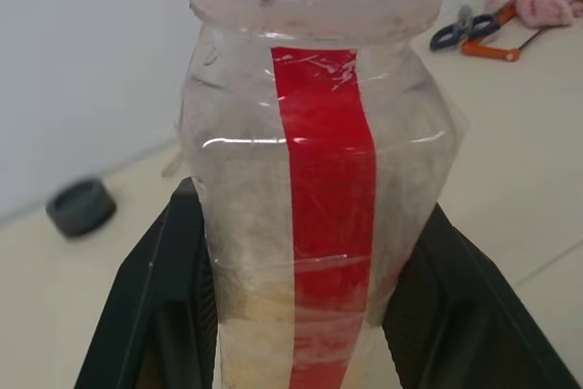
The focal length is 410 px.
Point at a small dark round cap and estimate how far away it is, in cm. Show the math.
Location: (82, 207)
Opposite edges: (54, 225), (108, 190)
Size in pixels = √((108 - 54)² + (225 - 190)²) = 64 px
Physical size ≈ 6.0 cm
Depth = focal length · physical size / size in pixels = 410 · 6.0 / 64 = 38.4 cm
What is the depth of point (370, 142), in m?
0.056
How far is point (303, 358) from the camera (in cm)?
7.5
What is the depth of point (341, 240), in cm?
6.1
